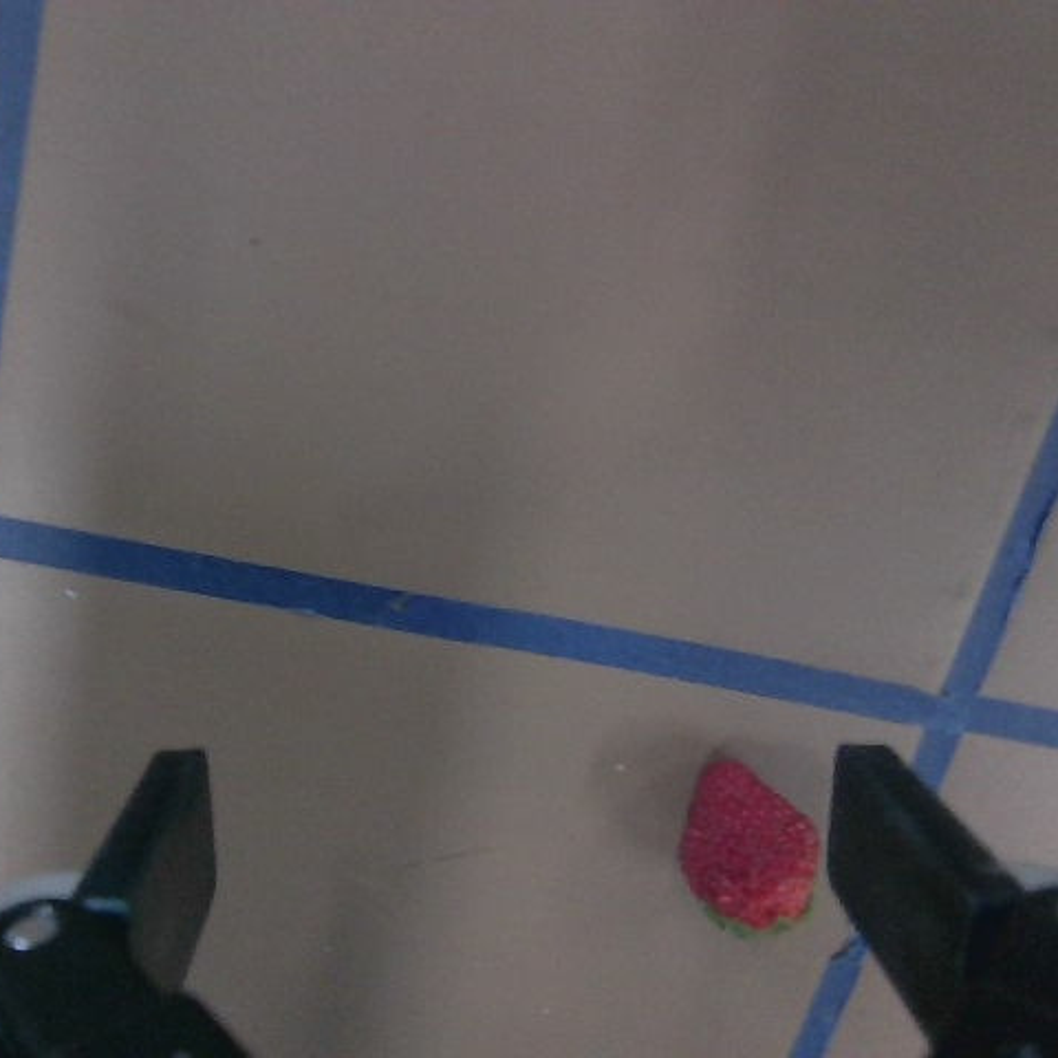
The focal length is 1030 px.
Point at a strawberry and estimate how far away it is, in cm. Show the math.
Position in the image: (746, 847)
Edges: (731, 928), (767, 787)
Size in the image = √((767 − 731)² + (928 − 787)²) = 146 px
Actual size ≈ 3.3 cm
Distance from the camera = focal length × actual size ÷ size in the image = 1030 × 3.3 ÷ 146 = 23.3 cm
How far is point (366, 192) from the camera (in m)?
0.210
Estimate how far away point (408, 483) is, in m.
0.227
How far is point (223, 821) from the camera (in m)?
0.248
